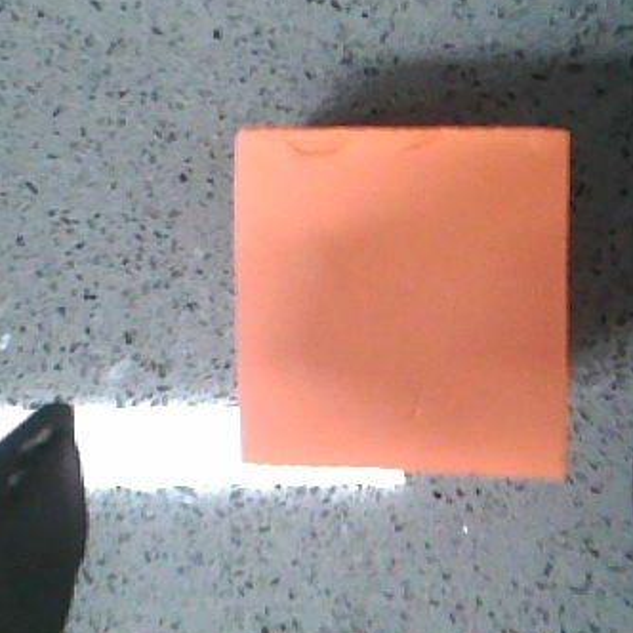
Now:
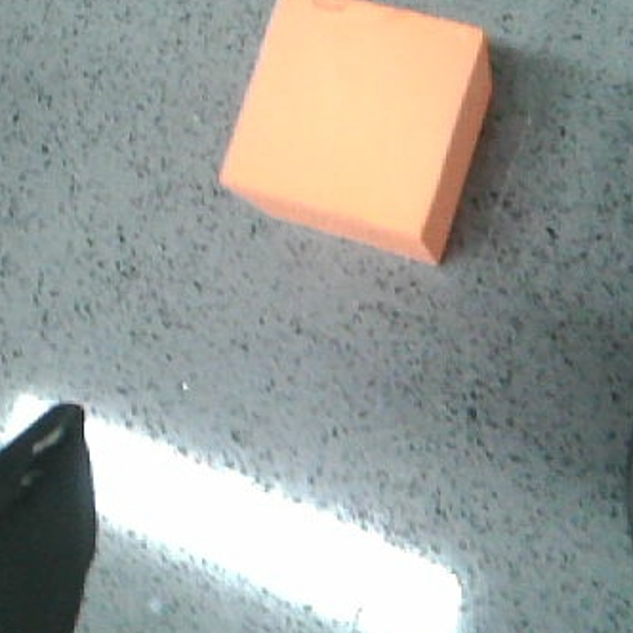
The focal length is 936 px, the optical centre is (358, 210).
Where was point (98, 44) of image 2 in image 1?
out of view
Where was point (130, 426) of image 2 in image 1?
out of view
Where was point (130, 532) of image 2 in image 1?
out of view
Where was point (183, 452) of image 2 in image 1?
out of view
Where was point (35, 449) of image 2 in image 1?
on the gripper
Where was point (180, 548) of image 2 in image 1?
out of view
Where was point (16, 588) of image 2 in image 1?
on the gripper
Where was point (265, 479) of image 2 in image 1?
out of view
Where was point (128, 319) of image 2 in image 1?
out of view
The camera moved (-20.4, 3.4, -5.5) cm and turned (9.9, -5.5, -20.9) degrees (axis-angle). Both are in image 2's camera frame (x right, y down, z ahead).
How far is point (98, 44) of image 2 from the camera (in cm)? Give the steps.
In image 1: out of view, so can't triangulate
Depth ~ 33.7 cm
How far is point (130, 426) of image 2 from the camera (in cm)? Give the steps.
In image 1: out of view, so can't triangulate
Depth ~ 31.0 cm
